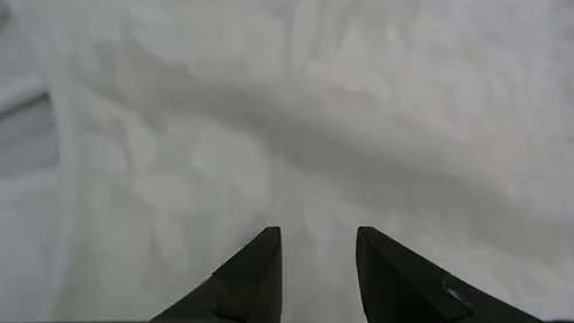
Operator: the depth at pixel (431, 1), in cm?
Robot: about 19.9cm
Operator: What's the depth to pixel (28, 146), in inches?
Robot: about 4.9in
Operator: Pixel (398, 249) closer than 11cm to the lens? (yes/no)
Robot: yes
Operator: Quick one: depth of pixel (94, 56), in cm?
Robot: about 14.1cm
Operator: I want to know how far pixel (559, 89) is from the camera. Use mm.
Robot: about 201mm
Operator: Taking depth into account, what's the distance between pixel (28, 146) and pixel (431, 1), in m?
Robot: about 0.193m
